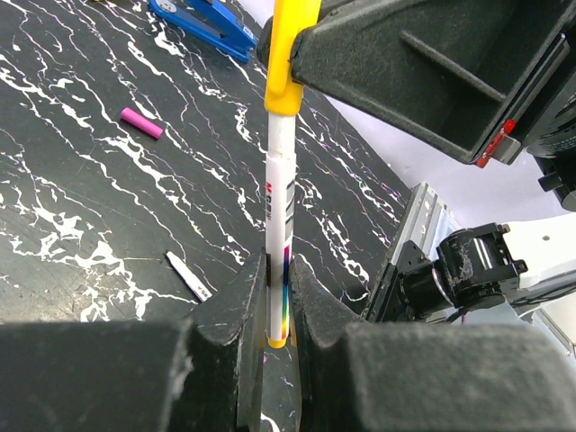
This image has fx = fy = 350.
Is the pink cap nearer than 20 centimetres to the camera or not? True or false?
False
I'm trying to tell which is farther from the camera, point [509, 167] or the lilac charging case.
No lilac charging case in view
